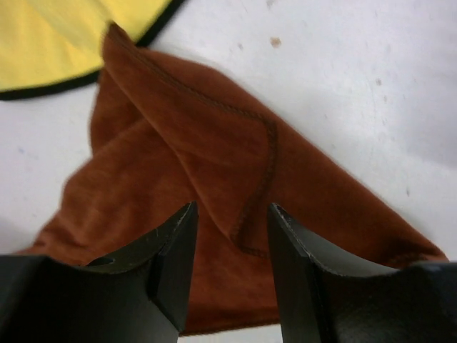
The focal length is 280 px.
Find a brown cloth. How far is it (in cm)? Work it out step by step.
Pixel: (180, 136)
Endpoints: (187, 319), (287, 125)
Size in pixels = √((287 − 187)² + (319 − 125)²) = 218 px
Real size ≈ 17.2 cm
Distance = focal length × real size / size in pixels = 280 × 17.2 / 218 = 22.1 cm
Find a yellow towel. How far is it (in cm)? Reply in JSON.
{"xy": [50, 37], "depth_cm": 22.8}
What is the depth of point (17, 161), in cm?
26.9
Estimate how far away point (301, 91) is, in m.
0.190
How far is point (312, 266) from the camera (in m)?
0.072
